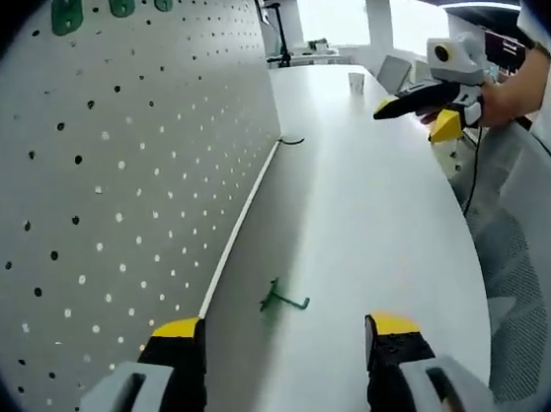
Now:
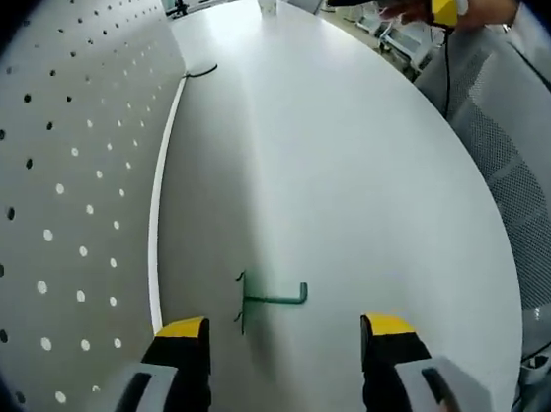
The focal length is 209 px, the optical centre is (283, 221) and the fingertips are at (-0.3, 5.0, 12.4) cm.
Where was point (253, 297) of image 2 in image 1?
[277, 295]
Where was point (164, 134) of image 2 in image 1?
[251, 191]
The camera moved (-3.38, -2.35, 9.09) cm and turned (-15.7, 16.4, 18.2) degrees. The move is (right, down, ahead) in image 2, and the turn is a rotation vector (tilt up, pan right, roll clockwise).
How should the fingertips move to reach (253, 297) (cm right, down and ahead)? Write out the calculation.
Match in image 1: (277, 295)
Lens distortion: small
Corrected for the turn = (277, 295) rotated by (15.7, -16.4, -18.2) degrees = (232, 245)
Parallax in y = 245 − 297 = -52 px
Pixels from centre = 245 − 221 = 24 px
Depth = (focal length × move down − pixels from centre × move ahead) ÷ parallax = (209 × (-2.35) − 24 × 9.09) ÷ (-52) = (-491.15 − 218.16) ÷ (-52) = -709.31 ÷ (-52) = 13.6 cm
Right of the camera ≈ -2.0 cm
Down from the camera ≈ 5.2 cm
Offset = (right, down, depth) − fingertips = (-2.0, 5.2, 13.6) − (-0.3, 5.0, 12.4) = (-1.7, 0.2, 1.2) cm
If I closed now, would that point be between the fingertips? maybe
